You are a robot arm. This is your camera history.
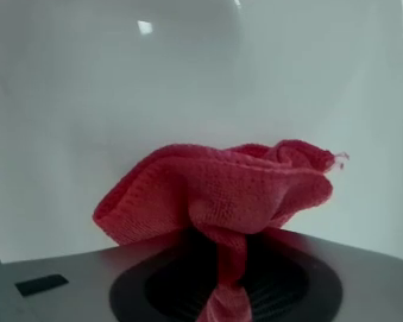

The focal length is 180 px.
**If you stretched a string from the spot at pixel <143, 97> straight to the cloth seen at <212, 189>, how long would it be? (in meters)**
Approx. 0.110 metres

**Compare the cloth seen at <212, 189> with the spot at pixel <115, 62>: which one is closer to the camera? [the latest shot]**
The cloth seen at <212, 189>

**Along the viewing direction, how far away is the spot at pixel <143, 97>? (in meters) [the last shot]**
Approx. 0.151 metres

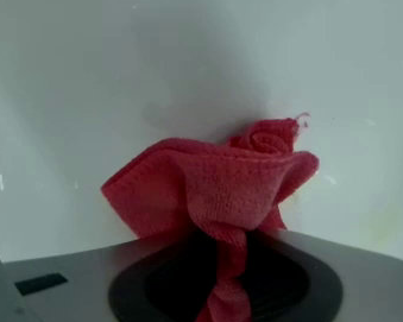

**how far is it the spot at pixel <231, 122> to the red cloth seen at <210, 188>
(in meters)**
Approx. 0.053 metres

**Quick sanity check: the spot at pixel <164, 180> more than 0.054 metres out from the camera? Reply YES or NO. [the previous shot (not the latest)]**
YES

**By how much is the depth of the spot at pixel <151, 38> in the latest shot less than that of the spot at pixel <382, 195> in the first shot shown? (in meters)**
0.043 metres

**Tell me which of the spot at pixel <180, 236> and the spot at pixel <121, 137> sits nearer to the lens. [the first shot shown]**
The spot at pixel <180, 236>

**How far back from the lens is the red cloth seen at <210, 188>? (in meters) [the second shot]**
Approx. 0.086 metres

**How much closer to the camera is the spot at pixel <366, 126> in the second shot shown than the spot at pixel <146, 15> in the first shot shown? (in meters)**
0.032 metres

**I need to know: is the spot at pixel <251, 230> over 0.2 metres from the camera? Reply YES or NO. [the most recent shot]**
NO

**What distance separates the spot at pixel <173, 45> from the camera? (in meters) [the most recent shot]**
Approx. 0.113 metres

